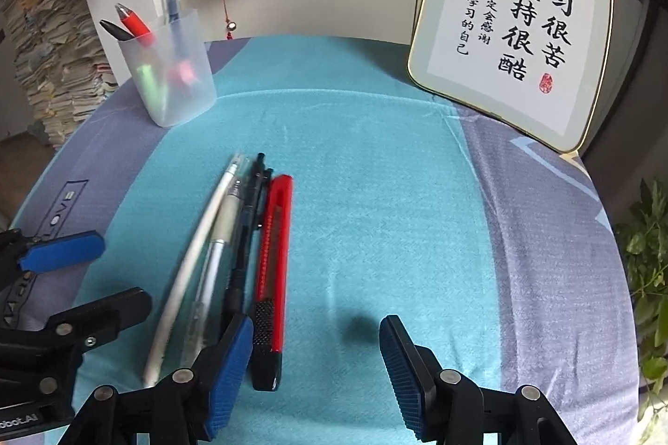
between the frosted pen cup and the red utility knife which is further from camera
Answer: frosted pen cup
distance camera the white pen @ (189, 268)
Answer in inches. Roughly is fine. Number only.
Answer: 6
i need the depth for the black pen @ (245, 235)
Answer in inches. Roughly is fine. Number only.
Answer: 6
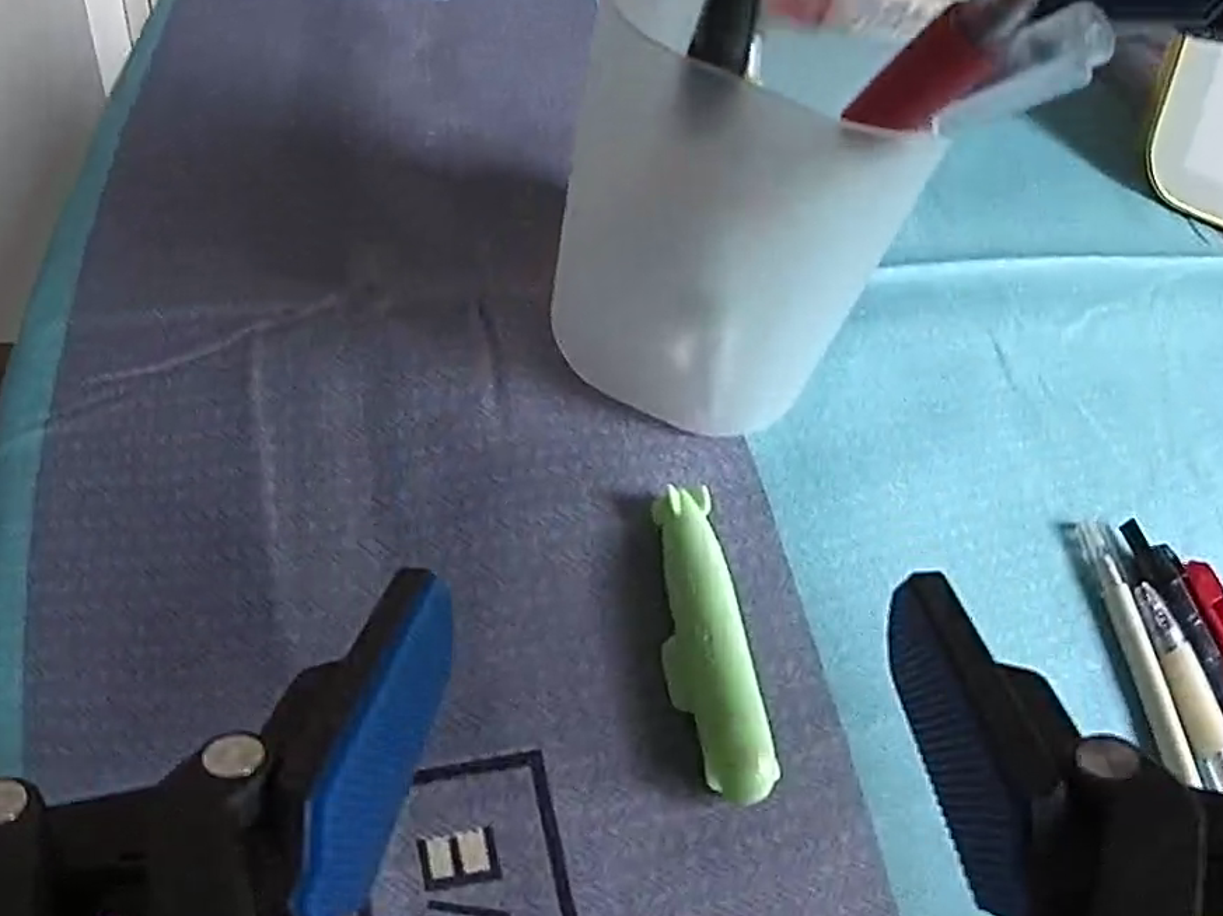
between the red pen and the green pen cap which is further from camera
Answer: green pen cap
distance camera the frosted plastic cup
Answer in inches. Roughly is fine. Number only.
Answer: 6
